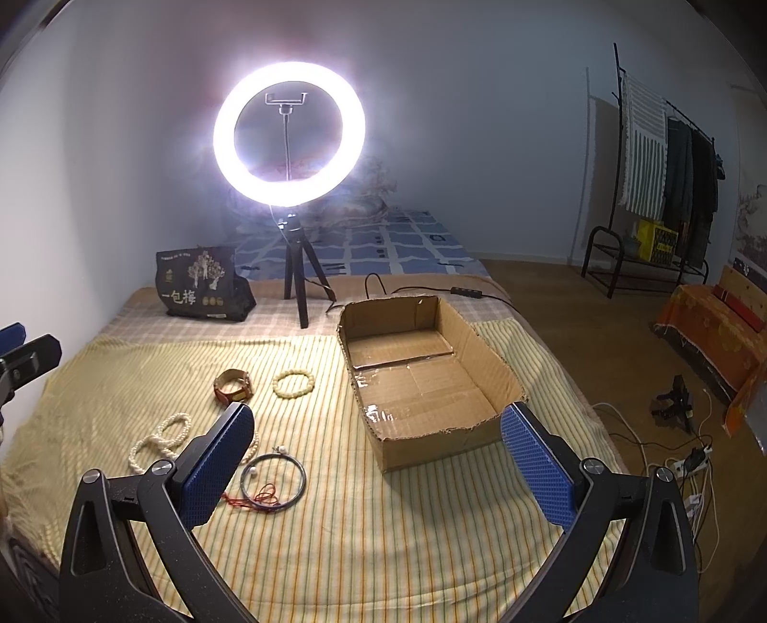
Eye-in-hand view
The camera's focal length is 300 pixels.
Side to side, the width of the cardboard box is about 184 mm.
In this photo, of the tripod located at x=291, y=228 and the striped yellow bedspread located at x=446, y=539, the one closer to the camera is the striped yellow bedspread.
Between the cardboard box and the clothes rack, the one that comes first in depth is the cardboard box.
The actual distance between the red-brown watch located at x=233, y=375 and the cardboard box located at x=432, y=390 is close to 282 mm.
